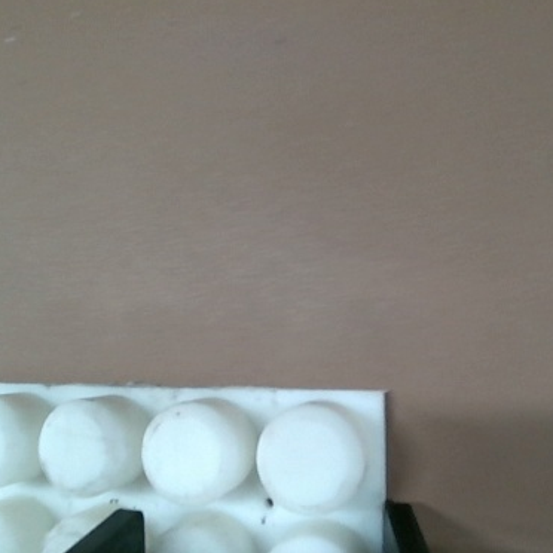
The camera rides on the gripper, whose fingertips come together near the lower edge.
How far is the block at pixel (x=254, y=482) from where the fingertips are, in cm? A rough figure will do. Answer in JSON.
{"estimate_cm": 2}
